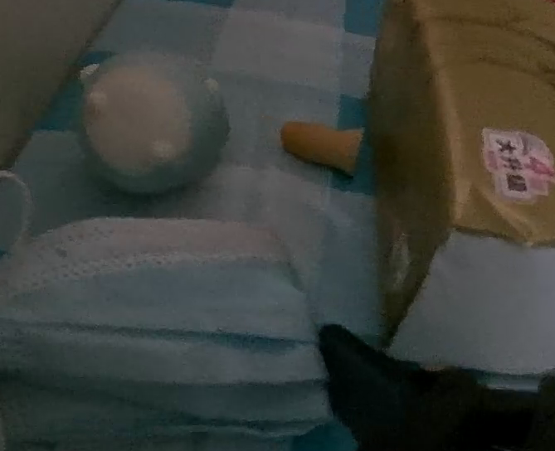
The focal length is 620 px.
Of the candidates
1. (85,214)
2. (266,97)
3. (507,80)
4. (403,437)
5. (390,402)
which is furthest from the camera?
(266,97)

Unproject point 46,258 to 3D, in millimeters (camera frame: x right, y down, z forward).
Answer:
(-51, 8, 131)

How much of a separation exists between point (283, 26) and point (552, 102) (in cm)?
15.5

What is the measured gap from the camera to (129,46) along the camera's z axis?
0.833ft

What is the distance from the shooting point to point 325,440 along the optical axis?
0.477ft

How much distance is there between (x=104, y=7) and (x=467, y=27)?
16.6 centimetres

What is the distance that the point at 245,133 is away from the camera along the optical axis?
224 mm

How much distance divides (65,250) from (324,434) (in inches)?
3.01

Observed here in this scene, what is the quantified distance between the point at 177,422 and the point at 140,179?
0.07 m

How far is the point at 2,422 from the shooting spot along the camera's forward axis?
0.403 feet

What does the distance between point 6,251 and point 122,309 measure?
0.07 metres

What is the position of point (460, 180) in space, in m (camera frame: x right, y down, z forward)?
(0.041, -0.009, 0.134)

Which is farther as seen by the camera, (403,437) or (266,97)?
(266,97)

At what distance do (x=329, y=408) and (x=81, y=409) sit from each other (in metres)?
0.06

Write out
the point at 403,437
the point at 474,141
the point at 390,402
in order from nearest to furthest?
the point at 403,437
the point at 390,402
the point at 474,141

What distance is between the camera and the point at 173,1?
0.941ft

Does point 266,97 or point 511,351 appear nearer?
point 511,351

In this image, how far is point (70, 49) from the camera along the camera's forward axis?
23.3cm

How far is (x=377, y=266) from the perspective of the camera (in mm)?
187

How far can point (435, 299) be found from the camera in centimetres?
14.3

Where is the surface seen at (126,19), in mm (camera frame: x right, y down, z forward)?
(-68, -95, 269)

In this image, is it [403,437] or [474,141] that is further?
[474,141]

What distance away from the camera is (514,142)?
144mm
